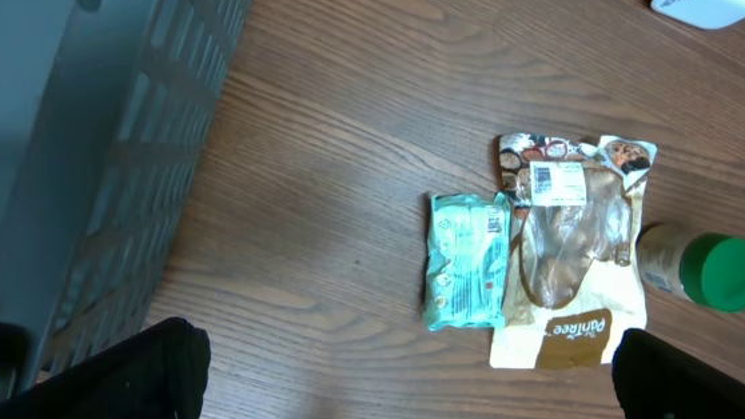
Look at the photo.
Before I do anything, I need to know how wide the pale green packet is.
6.9cm
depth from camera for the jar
36.4cm
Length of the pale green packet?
11.5cm
